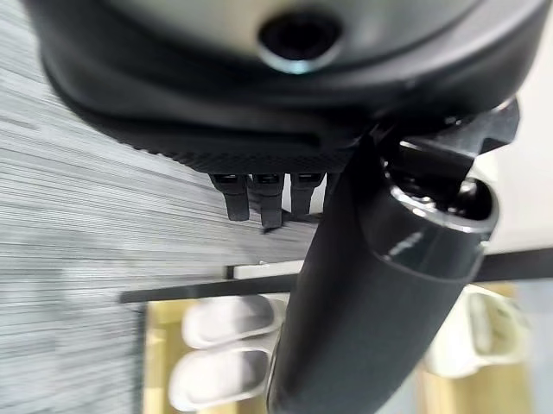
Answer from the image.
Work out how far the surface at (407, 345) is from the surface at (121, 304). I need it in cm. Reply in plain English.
The Euclidean distance from the surface at (407, 345) to the surface at (121, 304) measures 73.0 centimetres.
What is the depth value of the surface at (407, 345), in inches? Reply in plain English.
The z-distance from the camera to the surface at (407, 345) is 2.4 inches.
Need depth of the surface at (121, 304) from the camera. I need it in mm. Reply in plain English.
The estimated depth of the surface at (121, 304) from the camera is 625 millimetres.
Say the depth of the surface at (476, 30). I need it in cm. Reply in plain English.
From the viewpoint of this photo, the surface at (476, 30) is 4.1 centimetres away.
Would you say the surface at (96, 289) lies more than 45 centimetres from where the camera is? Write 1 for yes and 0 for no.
1
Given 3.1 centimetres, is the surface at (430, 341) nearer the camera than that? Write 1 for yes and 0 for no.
0
